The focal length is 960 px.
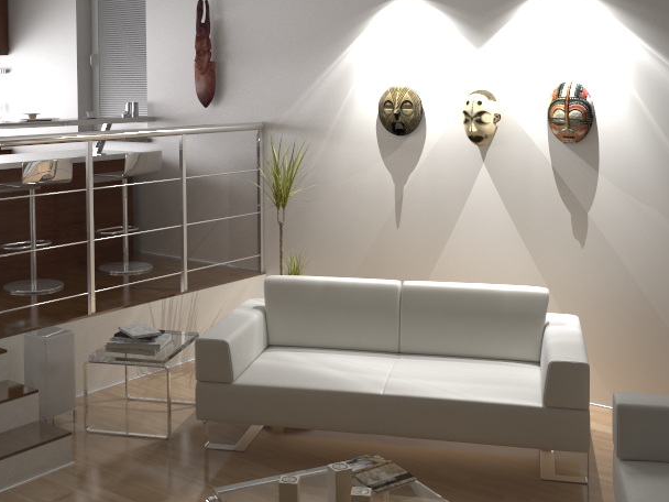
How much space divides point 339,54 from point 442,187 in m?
1.12

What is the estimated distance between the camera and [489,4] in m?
5.50

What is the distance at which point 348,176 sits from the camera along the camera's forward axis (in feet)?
20.5

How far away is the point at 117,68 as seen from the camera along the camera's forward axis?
765cm

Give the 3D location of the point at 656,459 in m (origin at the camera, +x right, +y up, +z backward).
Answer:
(1.16, -0.74, -3.72)

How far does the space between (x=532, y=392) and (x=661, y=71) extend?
1.83 meters

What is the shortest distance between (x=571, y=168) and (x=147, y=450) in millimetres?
2682

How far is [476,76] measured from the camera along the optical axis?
221 inches

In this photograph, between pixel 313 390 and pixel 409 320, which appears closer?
pixel 313 390

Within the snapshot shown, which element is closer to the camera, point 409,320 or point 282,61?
point 409,320

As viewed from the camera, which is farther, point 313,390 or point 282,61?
point 282,61

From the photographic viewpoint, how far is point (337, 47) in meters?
6.17

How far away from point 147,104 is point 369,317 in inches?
123

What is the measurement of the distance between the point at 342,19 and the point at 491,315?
2.26 meters

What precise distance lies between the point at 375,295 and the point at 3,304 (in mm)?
2321

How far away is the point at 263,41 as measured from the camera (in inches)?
257

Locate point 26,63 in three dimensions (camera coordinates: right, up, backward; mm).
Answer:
(-2676, 1618, -8113)

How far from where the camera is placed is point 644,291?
525 cm

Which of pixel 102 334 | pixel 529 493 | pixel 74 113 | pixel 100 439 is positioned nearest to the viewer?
pixel 529 493

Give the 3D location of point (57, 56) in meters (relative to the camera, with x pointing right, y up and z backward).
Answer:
(-2.33, 1.62, -7.86)

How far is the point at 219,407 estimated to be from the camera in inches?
182

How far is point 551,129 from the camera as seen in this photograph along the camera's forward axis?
5.37 meters

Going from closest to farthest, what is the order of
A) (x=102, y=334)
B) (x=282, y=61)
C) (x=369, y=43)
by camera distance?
(x=102, y=334)
(x=369, y=43)
(x=282, y=61)
